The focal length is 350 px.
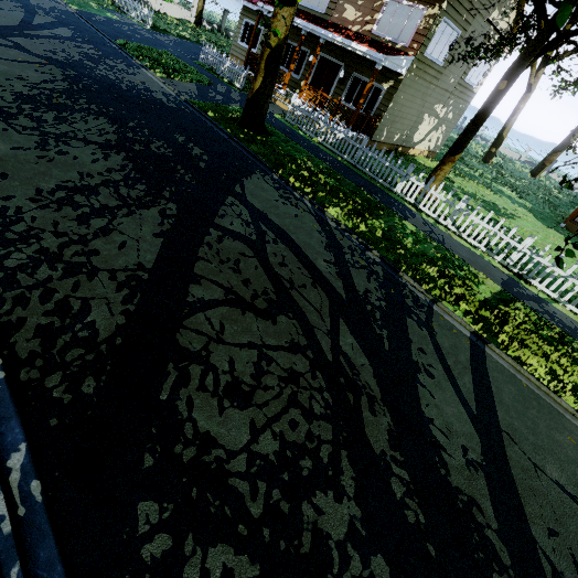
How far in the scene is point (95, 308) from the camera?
3.86m

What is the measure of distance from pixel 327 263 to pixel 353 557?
14.9 feet

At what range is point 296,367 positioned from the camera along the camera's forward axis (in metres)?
4.42

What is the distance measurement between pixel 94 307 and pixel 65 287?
1.41ft

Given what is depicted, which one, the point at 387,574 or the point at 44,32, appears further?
the point at 44,32

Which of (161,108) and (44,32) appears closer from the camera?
(161,108)

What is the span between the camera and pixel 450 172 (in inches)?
740

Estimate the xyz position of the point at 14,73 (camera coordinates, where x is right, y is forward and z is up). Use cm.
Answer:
(-661, 781, 519)

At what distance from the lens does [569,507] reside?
14.9 ft

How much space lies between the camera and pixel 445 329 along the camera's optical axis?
6.65 meters

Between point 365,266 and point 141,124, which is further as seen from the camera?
point 141,124

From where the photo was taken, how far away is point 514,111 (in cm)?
2895

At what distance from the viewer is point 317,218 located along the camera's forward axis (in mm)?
8228

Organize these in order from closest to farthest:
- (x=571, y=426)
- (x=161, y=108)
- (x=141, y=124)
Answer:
(x=571, y=426), (x=141, y=124), (x=161, y=108)

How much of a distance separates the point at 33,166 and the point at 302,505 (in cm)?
613

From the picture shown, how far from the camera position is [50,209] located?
15.6ft

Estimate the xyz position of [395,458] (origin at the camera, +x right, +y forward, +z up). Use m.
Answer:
(1.14, 4.03, -1.82)

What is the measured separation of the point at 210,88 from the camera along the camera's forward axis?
45.7 ft

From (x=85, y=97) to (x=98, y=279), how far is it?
689cm

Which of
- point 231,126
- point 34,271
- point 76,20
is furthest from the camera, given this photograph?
point 76,20

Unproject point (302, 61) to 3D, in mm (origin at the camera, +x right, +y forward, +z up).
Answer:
(677, 17555, 11797)

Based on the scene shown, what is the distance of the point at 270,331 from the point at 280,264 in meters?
1.68

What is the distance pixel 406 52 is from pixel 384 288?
40.9ft
